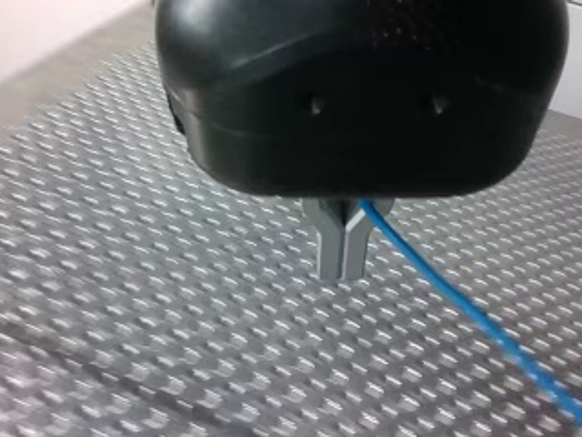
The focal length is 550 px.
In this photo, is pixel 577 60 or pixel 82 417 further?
pixel 577 60

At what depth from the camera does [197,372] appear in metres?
0.294

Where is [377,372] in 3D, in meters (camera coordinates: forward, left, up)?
(0.312, -0.049, -0.087)

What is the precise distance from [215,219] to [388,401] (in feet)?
0.558

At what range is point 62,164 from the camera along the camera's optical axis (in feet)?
1.330

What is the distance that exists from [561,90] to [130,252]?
3.111ft

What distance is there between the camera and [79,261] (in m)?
0.336

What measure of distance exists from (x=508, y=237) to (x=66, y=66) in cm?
41.8

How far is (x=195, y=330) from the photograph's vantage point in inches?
12.33

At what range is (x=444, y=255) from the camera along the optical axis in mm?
406

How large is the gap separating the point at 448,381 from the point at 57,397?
0.210 m

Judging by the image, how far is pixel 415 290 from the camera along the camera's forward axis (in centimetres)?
37.1

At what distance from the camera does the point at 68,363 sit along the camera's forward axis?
11.13 inches

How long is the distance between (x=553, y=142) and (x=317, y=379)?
429 millimetres

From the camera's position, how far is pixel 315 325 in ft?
1.087

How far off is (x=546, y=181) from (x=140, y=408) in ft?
1.394

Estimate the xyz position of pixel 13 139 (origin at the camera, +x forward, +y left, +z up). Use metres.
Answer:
(0.417, 0.206, 0.059)

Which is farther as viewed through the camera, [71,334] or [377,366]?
[377,366]

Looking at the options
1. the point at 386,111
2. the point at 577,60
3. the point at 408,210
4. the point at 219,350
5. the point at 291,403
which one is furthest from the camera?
the point at 577,60

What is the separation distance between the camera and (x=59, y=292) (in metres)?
0.316

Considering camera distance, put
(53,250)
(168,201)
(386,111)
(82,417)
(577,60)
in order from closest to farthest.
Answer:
(386,111), (82,417), (53,250), (168,201), (577,60)

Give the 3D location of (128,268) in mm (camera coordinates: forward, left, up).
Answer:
(339, 100, -31)

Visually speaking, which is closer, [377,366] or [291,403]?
[291,403]
